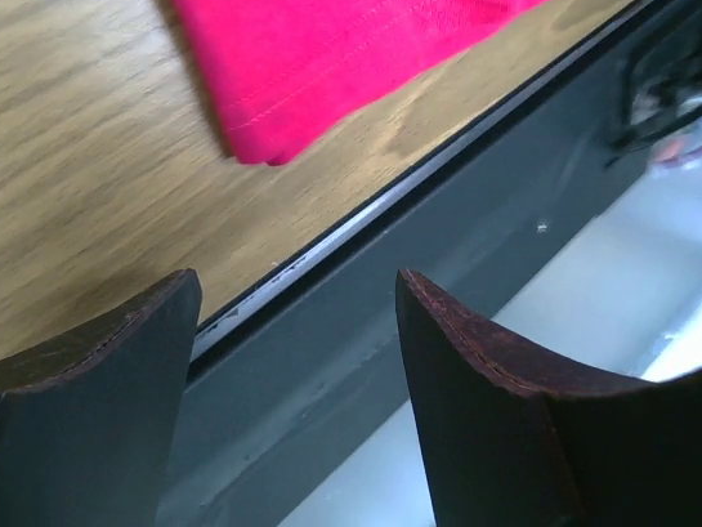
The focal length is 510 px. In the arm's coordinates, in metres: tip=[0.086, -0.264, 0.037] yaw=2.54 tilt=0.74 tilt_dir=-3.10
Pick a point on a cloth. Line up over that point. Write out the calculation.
Cloth: pixel (314, 10)
Spot straight below the gripper: (243, 238)
Error right in the image ~ 0.023 m
Error up in the image ~ 0.071 m
Image right, in the arm's axes = (cos(yaw), sin(yaw)) = (cos(2.54), sin(2.54)) = (-0.824, 0.566)
Image up, in the arm's axes = (-sin(yaw), cos(yaw)) = (-0.566, -0.824)
Move = error right * image right + error up * image up = 0.023 * (-0.824, 0.566) + 0.071 * (-0.566, -0.824) = (-0.059, -0.045) m
Target = tip + move = (0.086, -0.264) + (-0.059, -0.045) = (0.027, -0.309) m
Distance to move = sqrt((-0.059)**2 + (-0.045)**2) = 0.074 m
Lined up already (within 0.02 m)? 0.074 >= 0.02, so no
